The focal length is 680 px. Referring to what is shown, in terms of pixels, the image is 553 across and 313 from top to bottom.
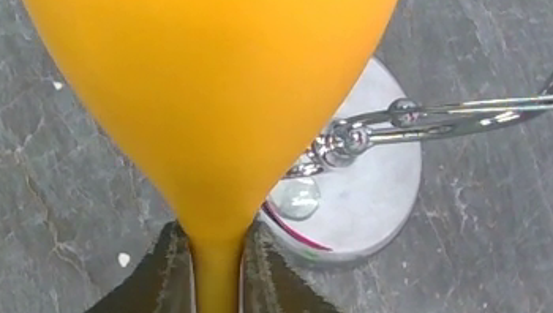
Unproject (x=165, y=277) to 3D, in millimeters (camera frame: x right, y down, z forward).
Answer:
(-18, 19, 105)

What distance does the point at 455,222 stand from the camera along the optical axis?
19.18 inches

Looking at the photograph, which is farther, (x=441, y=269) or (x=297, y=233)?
(x=441, y=269)

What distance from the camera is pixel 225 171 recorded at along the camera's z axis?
11.5 cm

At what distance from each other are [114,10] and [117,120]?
2.2 cm

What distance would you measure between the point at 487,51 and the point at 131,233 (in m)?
0.317

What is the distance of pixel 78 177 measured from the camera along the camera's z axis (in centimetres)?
35.0

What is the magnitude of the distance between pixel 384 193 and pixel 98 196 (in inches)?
6.97

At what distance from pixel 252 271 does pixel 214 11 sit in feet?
0.141

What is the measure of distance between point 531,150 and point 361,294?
7.91 inches

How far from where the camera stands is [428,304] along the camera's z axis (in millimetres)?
462

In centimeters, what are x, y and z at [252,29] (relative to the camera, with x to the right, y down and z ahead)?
(-0.4, -1.8, 9.5)

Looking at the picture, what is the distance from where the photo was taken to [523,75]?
1.809ft

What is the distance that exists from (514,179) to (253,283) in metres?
0.458

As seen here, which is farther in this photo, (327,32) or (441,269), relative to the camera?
(441,269)

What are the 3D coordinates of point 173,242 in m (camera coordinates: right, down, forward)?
(-0.019, 0.016, 0.125)

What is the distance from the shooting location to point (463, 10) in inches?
20.73

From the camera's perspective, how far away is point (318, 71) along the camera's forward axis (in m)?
0.105

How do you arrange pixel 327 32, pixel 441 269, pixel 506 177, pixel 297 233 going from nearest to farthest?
pixel 327 32
pixel 297 233
pixel 441 269
pixel 506 177

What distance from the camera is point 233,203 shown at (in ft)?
0.404

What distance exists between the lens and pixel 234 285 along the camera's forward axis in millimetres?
130

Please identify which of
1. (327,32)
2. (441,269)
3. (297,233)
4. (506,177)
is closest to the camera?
(327,32)
